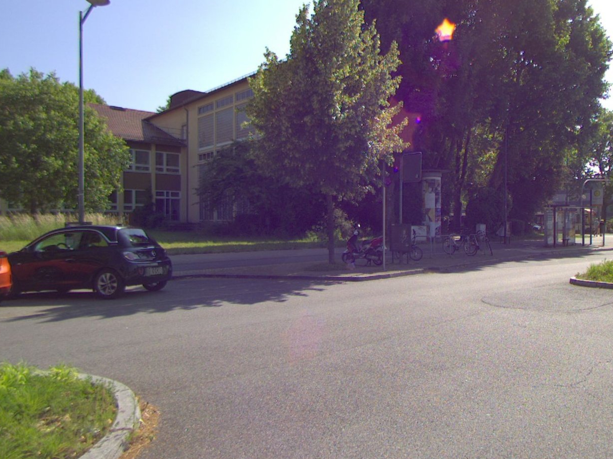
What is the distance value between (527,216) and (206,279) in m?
34.0

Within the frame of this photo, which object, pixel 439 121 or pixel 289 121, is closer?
pixel 289 121

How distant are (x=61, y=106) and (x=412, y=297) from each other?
26636 millimetres

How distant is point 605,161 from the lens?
6949 cm

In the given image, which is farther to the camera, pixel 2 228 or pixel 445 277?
pixel 2 228

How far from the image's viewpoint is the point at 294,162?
49.5 feet

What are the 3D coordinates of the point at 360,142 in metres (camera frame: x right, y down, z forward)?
(1.53, -2.34, 13.67)

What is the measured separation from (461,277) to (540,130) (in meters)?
26.0

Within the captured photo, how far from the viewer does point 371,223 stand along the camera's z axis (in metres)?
32.9

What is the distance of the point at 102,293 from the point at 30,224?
55.5 ft

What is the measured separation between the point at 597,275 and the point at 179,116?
4568 cm

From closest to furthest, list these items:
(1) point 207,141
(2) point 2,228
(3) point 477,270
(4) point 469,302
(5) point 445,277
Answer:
1. (4) point 469,302
2. (5) point 445,277
3. (3) point 477,270
4. (2) point 2,228
5. (1) point 207,141

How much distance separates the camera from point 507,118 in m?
35.1

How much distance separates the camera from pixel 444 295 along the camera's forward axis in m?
8.77

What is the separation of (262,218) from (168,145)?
1968 cm

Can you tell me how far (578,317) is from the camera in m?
6.65

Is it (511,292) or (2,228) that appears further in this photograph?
(2,228)

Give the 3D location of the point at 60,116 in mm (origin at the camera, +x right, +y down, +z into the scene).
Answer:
(-13245, -5927, 28570)

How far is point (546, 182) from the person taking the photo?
38913 millimetres

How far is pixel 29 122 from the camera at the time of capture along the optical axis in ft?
88.3

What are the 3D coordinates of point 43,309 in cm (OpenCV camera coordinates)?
(-428, 126, 872)

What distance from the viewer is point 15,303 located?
965 cm

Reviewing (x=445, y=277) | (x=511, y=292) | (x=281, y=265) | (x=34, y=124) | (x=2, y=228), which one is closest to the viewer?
(x=511, y=292)
